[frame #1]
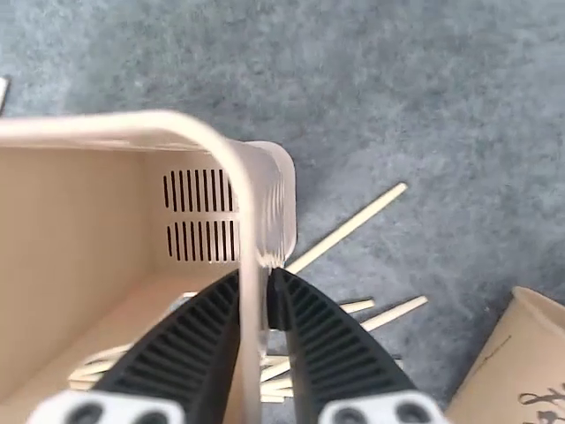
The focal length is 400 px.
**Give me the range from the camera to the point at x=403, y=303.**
9.1 inches

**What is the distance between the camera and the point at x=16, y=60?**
9.0 inches

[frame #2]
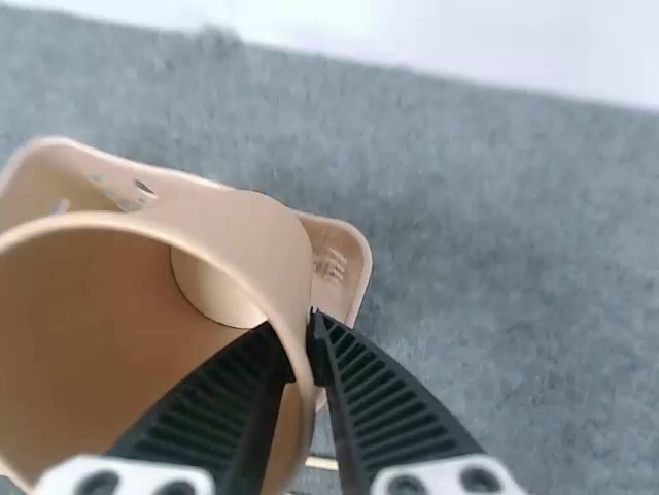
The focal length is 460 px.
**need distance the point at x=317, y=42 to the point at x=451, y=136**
5.7 inches

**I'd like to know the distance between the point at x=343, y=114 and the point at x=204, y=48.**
5.3 inches

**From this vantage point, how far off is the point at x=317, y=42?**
15.9 inches

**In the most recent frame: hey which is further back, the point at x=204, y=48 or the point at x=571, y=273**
the point at x=204, y=48

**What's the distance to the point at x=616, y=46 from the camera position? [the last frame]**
14.1 inches

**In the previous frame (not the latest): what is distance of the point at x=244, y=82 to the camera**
8.7 inches

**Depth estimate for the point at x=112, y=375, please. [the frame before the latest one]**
3.2 inches

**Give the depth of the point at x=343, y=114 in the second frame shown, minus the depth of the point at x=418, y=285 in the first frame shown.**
6.0 inches

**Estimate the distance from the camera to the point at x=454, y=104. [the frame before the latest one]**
8.4 inches

